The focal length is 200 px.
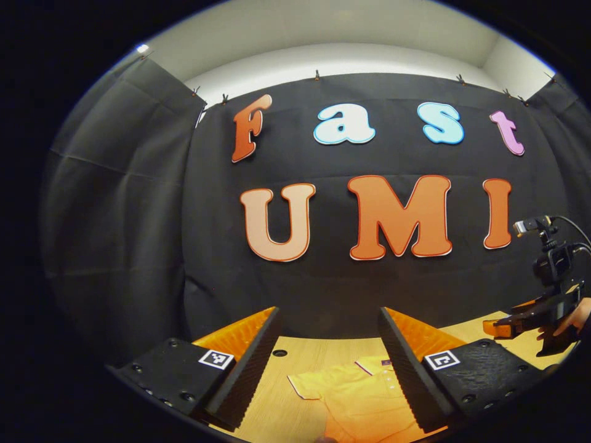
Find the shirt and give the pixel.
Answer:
(361, 400)

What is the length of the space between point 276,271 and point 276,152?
0.526 m

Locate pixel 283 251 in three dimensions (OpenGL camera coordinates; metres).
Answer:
(-0.045, -0.123, -0.699)

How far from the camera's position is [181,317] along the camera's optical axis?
66.3 centimetres

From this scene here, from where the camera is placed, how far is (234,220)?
773 mm

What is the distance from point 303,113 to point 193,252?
840 millimetres

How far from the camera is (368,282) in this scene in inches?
24.48

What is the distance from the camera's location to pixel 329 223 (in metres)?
0.665

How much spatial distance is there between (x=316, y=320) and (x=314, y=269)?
240 millimetres

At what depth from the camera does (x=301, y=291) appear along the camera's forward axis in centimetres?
68.2

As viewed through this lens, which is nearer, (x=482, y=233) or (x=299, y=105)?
(x=482, y=233)

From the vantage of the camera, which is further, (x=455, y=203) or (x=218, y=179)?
(x=218, y=179)

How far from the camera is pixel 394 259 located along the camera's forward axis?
602 mm

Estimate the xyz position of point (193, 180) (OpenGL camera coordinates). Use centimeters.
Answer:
(-50.5, 22.3, -85.4)

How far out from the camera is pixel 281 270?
70.6cm

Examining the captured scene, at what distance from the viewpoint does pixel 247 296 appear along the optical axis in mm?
722

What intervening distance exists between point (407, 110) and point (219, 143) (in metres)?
0.895

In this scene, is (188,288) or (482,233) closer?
(482,233)
